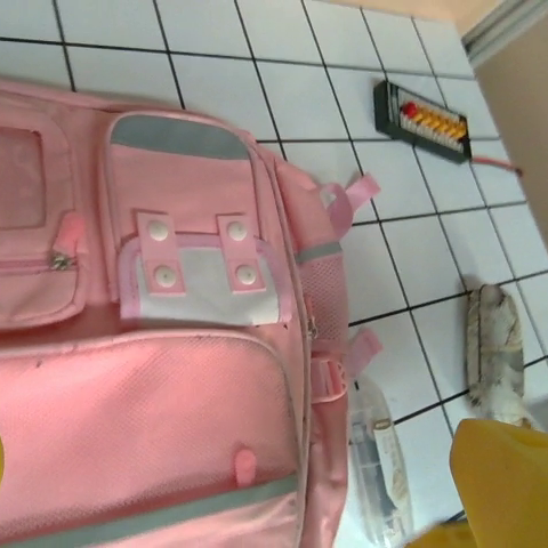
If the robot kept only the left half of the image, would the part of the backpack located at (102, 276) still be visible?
yes
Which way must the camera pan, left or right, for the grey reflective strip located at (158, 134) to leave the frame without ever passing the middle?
right
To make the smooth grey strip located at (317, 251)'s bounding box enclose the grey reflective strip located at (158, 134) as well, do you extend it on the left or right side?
left
